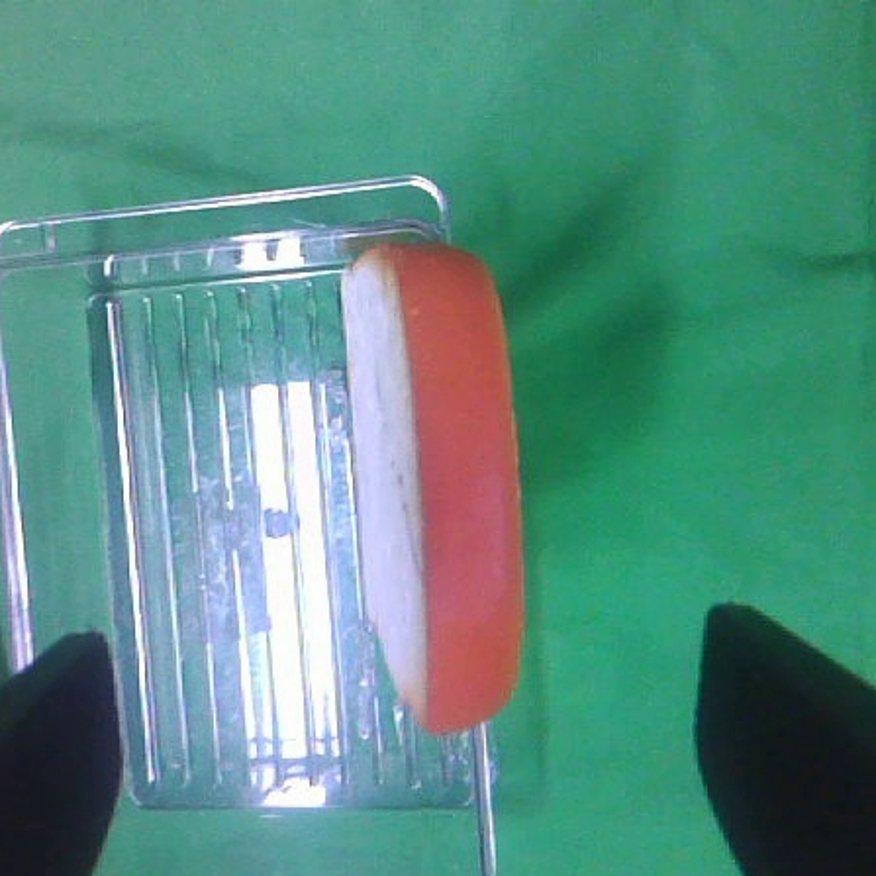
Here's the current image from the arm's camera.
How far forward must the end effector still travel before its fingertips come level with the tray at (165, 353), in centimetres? 21.7 cm
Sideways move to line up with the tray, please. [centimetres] 7.1 cm left
